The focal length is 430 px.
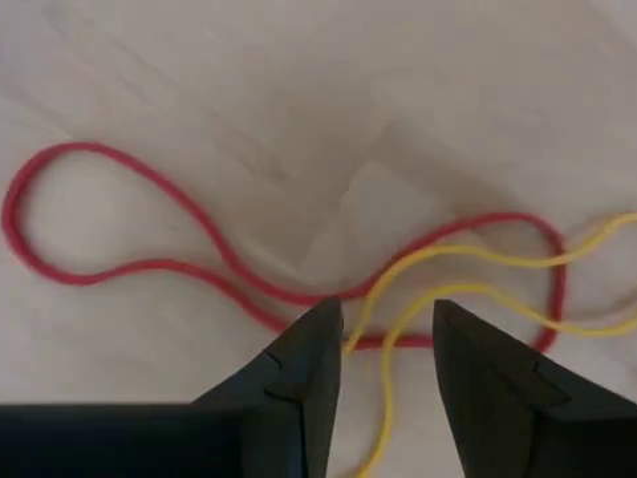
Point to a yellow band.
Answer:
(556,260)

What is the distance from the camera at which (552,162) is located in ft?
0.360

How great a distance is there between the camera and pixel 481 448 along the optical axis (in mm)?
76

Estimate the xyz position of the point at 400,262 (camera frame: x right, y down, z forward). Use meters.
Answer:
(0.022, 0.006, 0.115)

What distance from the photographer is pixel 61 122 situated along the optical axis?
0.355ft

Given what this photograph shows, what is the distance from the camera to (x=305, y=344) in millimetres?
77

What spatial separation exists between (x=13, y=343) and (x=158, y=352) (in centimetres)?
3.8

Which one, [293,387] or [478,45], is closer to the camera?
[293,387]

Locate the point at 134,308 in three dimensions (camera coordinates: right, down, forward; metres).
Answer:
(-0.049, 0.019, 0.120)

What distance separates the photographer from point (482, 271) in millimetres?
117

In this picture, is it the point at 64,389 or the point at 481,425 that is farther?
the point at 64,389

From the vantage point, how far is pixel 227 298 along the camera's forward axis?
12.0cm

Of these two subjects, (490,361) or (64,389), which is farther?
(64,389)

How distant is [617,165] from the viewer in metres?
0.110

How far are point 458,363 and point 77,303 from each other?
9.9cm

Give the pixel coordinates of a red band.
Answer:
(124, 271)

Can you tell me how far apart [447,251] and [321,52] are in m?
0.060

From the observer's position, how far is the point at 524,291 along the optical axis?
11.9cm

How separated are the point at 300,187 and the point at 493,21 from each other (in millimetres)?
62
